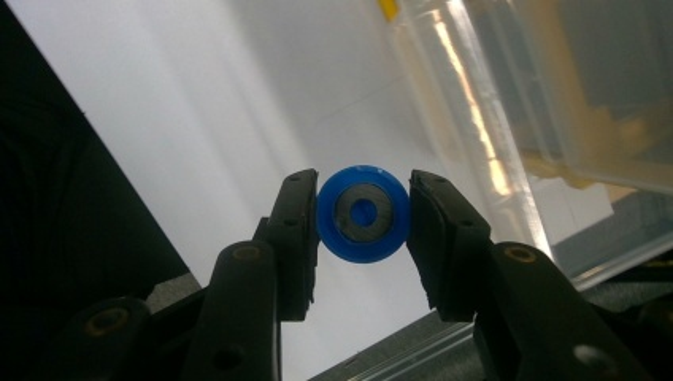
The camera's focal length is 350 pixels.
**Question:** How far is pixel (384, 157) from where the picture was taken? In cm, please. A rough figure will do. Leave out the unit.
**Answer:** 40

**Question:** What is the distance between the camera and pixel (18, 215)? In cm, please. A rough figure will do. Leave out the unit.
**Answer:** 45

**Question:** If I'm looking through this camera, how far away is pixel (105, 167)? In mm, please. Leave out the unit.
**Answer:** 460

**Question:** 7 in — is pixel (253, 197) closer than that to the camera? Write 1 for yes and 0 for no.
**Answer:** 0

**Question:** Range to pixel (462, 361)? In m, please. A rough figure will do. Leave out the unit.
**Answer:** 1.18

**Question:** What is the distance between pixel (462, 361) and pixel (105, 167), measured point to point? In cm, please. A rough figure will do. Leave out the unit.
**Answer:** 121

